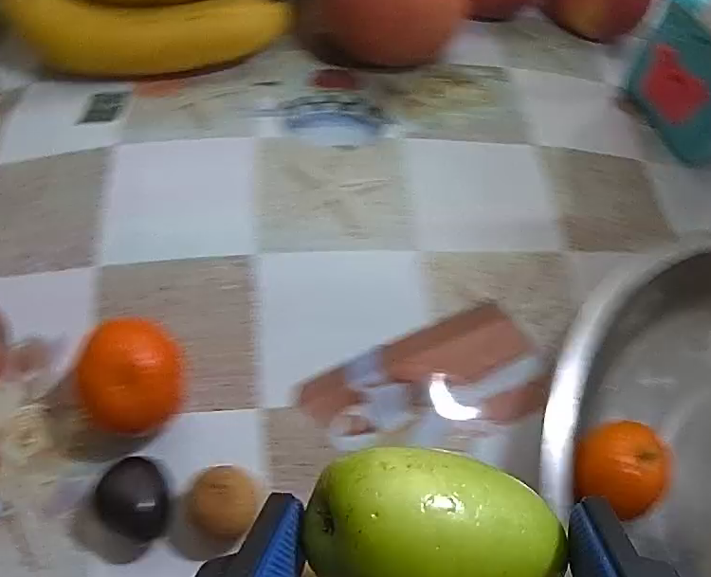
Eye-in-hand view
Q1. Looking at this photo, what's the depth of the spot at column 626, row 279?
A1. 20.7 cm

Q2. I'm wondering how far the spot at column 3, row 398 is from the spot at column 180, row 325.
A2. 8.0 cm

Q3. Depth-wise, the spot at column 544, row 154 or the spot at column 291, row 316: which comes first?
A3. The spot at column 291, row 316

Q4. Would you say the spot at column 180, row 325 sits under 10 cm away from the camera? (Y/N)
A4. N

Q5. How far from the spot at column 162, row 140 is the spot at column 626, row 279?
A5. 21.0 cm

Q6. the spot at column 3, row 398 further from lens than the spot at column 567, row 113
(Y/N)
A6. N

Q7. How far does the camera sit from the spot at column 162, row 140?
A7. 25.5 cm

